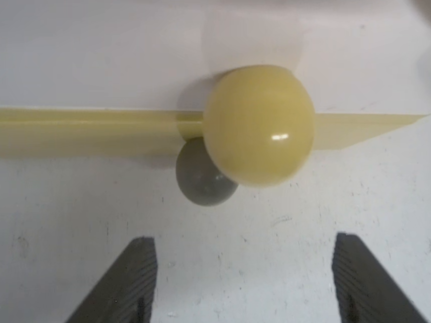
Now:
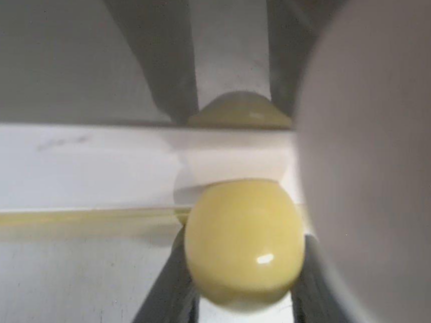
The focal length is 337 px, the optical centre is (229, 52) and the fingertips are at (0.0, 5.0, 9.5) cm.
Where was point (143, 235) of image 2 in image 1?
[144, 155]
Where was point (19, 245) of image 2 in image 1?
[23, 163]
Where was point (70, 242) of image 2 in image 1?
[72, 159]
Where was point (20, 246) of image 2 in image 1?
[22, 162]
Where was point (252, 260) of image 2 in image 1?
[268, 139]
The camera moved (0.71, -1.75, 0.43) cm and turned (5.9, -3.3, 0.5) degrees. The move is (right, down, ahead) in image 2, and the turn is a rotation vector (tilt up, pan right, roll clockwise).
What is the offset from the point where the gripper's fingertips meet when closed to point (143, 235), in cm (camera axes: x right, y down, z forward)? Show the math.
Match in image 1: (144, 155)
Lens distortion: small, but non-square pixels can throw off triangulation
Estimated depth ≈ 17.0 cm
Right of the camera ≈ -4.4 cm
Down from the camera ≈ 8.7 cm
Offset = (right, down, depth) − fingertips = (-4.4, 8.7, 17.0) − (0.0, 5.0, 9.5) = (-4.4, 3.7, 7.5) cm
If I closed now, would that point be between the fingertips? no
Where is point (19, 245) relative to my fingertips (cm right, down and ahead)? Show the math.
Match in image 1: (23, 163)
Lens distortion: small, but non-square pixels can throw off triangulation
Estimated depth ≈ 16.0 cm
Right of the camera ≈ -10.1 cm
Down from the camera ≈ 8.6 cm
Offset = (right, down, depth) − fingertips = (-10.1, 8.6, 16.0) − (0.0, 5.0, 9.5) = (-10.1, 3.6, 6.5) cm
If I closed now, would that point be between the fingertips? no
